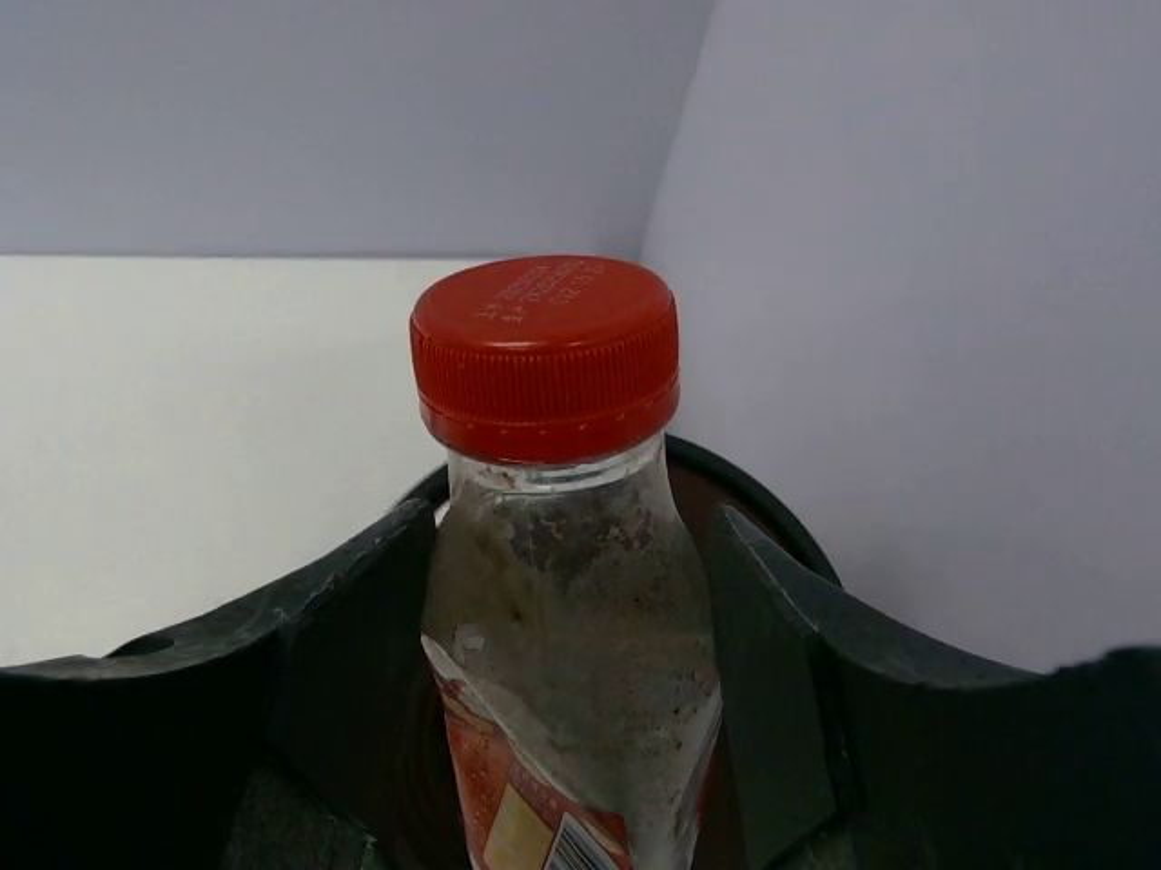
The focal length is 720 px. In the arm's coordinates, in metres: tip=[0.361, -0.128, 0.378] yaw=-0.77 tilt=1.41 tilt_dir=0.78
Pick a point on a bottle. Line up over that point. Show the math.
Bottle: pixel (570, 635)
Spot straight below the gripper: (568, 521)
Offset right in the image ≈ -0.002 m
Offset up in the image ≈ -0.028 m
Image right, in the arm's axes = (cos(yaw), sin(yaw)) = (cos(-0.77), sin(-0.77)) = (0.718, -0.696)
Image up, in the arm's axes = (-sin(yaw), cos(yaw)) = (0.696, 0.718)
Move = offset right × image right + offset up × image up = -0.002 × (0.718, -0.696) + (-0.028) × (0.696, 0.718) = (-0.021, -0.019) m
Target = tip + move = (0.361, -0.128) + (-0.021, -0.019) = (0.340, -0.147) m
Length of the move = √((-0.021)² + (-0.019)²) = 0.028 m
Lined up before the move (within 0.02 m)? 0.028 ≥ 0.02, so no
